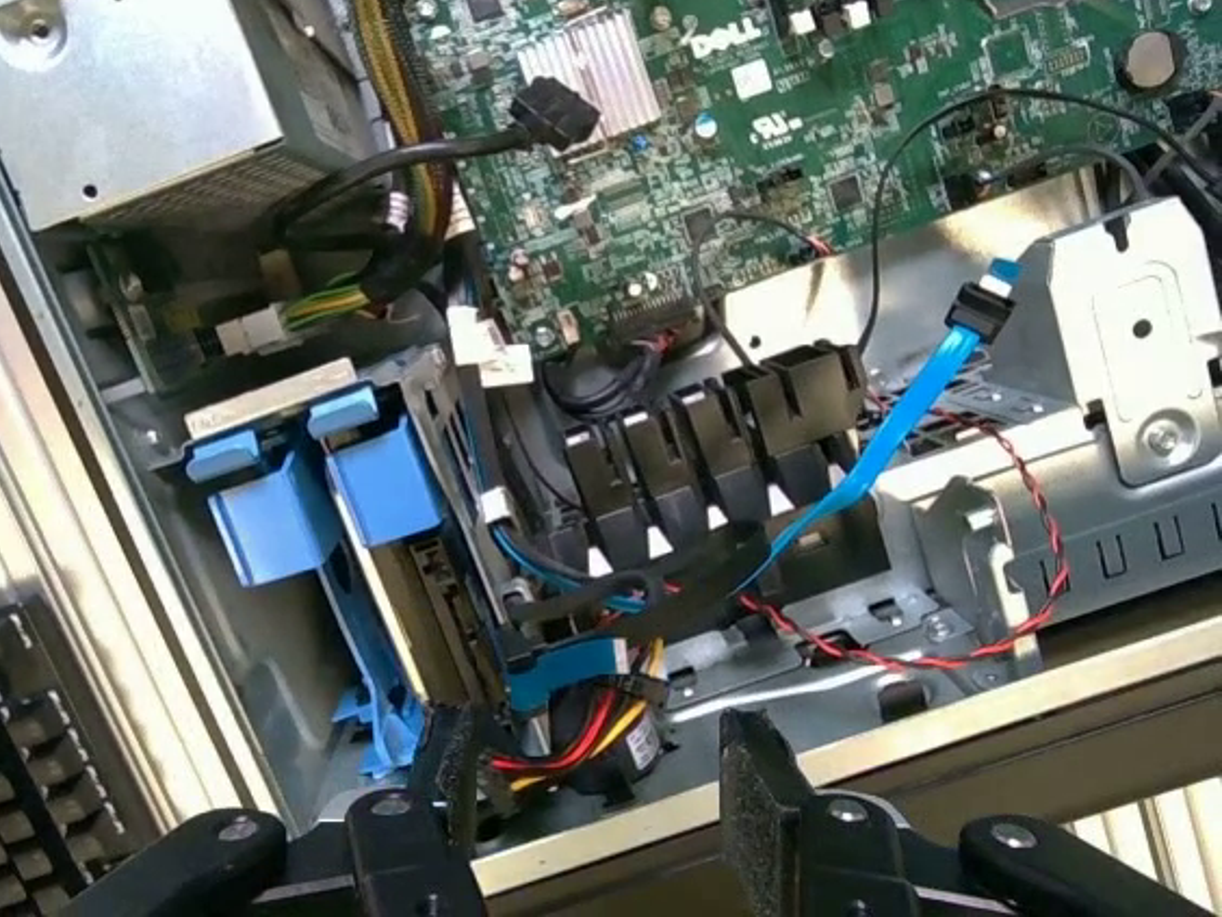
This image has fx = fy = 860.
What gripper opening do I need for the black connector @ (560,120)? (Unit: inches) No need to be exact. 1 inch.
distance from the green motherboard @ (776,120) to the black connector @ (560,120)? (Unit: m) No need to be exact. 0.11 metres.
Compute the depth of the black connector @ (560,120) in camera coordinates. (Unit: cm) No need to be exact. 26 centimetres.
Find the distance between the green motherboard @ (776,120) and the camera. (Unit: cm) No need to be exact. 33 centimetres.
